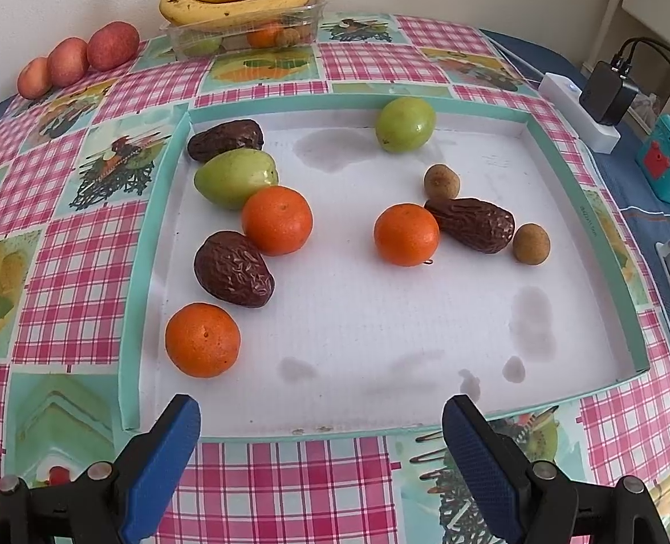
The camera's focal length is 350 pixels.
From the viewpoint of this photo, the spot at pixel (478, 228) is 0.189 m away.
The spot at pixel (56, 276) lies at roughly 0.196 m from the camera.
The distance between the camera and the spot at pixel (603, 296) comes out to 0.191 m.
Comparing how far the spot at pixel (346, 169) and the spot at pixel (61, 461) are from the camera, the farther is the spot at pixel (346, 169).
From the lens, the spot at pixel (337, 486) is about 0.143 m away.
A straight line from the spot at pixel (61, 461) to the spot at pixel (56, 276) would be 0.132 m long.
